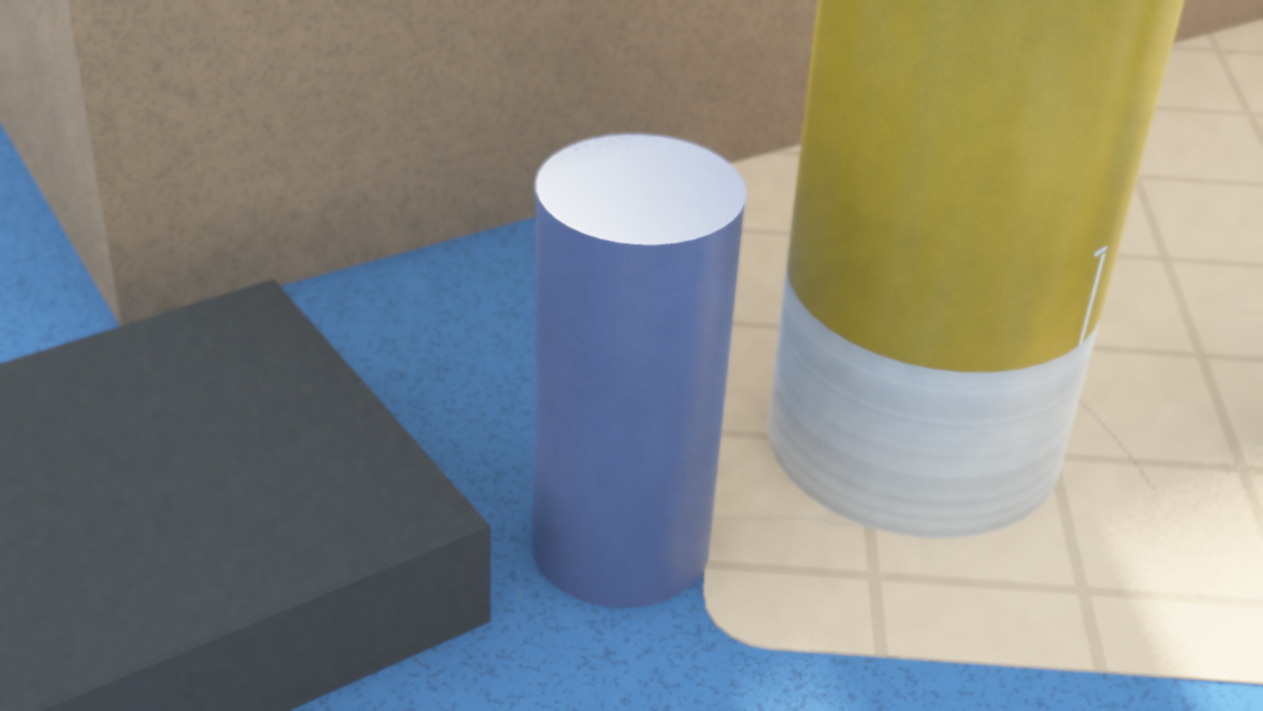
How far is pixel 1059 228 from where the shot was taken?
283mm

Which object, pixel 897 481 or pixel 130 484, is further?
pixel 897 481

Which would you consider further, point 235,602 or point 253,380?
point 253,380

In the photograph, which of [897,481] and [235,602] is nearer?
[235,602]

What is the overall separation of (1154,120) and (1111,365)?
119mm

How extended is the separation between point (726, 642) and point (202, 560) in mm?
92

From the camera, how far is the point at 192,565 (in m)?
0.274

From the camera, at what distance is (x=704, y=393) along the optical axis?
0.282 meters

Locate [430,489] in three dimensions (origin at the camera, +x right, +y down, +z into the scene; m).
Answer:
(-0.035, 0.023, 0.292)

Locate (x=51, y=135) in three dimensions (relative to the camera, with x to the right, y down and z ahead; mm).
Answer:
(-128, -48, 373)

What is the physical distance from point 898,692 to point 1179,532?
7.4cm

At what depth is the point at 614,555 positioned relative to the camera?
29.7 centimetres

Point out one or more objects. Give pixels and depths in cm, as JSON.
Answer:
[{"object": "cylinder", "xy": [631, 363], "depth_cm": 27.1}]

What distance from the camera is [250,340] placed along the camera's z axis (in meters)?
0.324

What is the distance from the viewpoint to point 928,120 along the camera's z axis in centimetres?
27.3

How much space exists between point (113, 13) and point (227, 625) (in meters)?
0.129

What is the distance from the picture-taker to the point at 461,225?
15.66 inches

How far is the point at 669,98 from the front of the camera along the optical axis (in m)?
0.410
